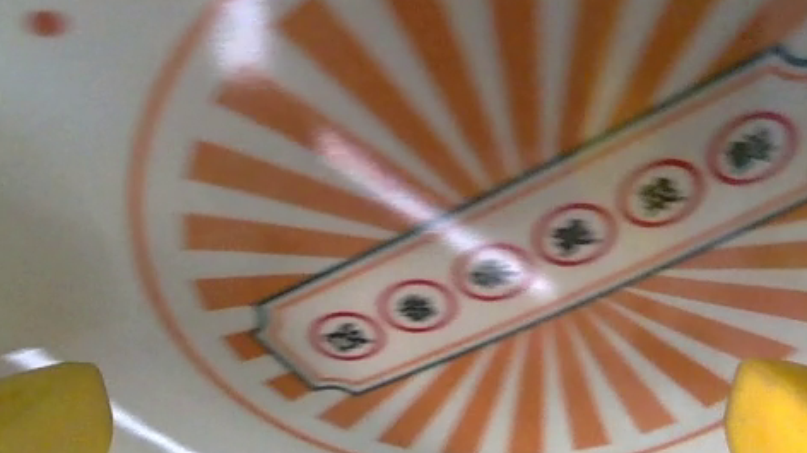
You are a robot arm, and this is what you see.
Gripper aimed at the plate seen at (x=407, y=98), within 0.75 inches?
nope
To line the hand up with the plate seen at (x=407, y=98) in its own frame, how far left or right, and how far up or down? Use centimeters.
Move the gripper 0.1 centimeters to the left and 4.2 centimeters up.
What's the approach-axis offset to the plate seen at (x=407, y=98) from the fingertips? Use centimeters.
About 0.7 centimeters along the axis.
